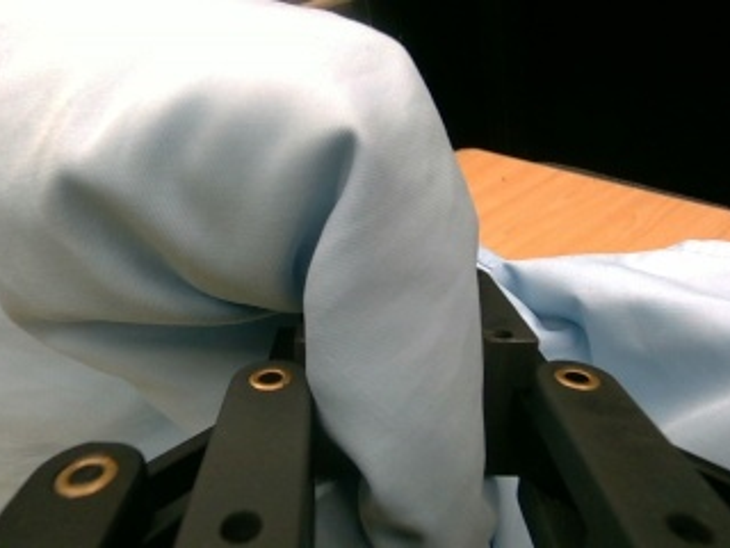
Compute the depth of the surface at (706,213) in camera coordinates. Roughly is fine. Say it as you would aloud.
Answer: Thirty-nine centimetres
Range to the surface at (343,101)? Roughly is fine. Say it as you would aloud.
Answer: Seven centimetres
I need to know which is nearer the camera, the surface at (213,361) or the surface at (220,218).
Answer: The surface at (220,218)
